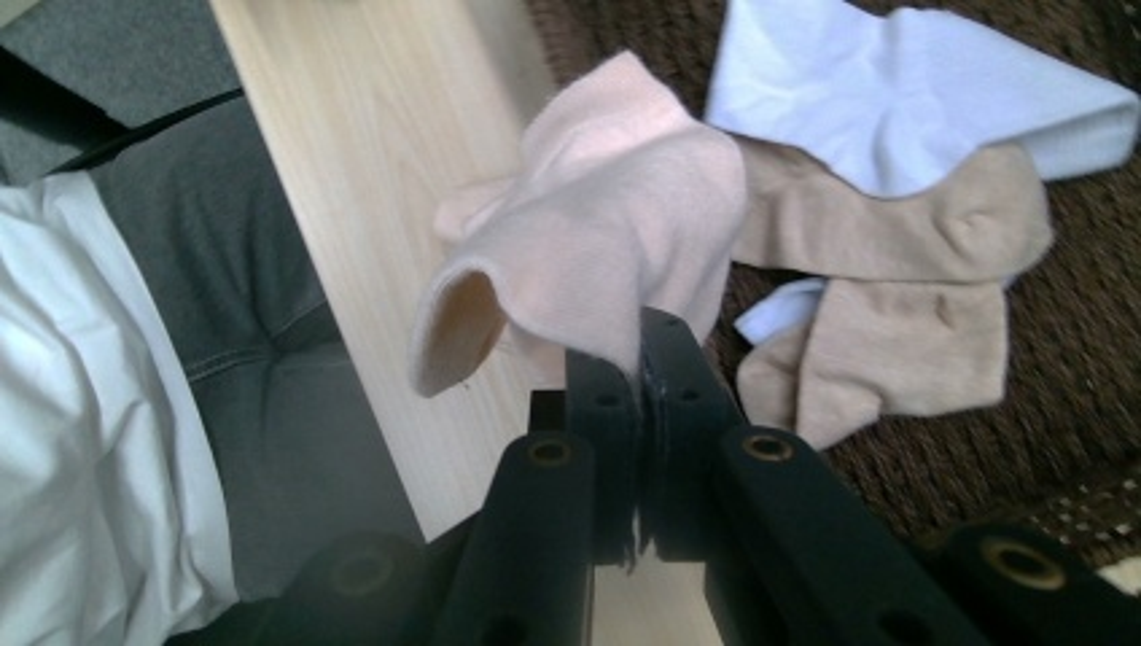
Input: If this photo were printed across a two-page spread, which page would the cloth at column 889, row 92 be on, left or right?
Output: right
Input: Should the camera swing right or left to carry the beige sock at column 900, row 351 away from the centre of the view?
Output: left
